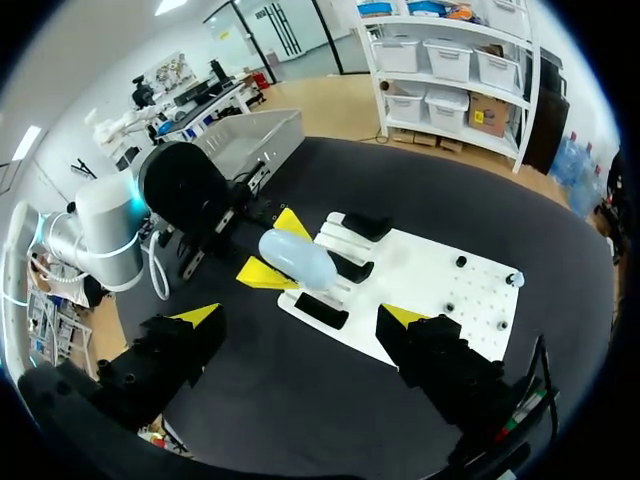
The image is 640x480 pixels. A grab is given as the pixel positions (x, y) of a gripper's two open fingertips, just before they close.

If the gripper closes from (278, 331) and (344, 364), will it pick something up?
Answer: No

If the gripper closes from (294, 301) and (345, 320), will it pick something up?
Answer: No

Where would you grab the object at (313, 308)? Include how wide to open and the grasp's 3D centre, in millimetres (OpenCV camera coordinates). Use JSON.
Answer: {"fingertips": [[315, 329], [333, 298]], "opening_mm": 42, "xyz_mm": [20, 93, 231]}

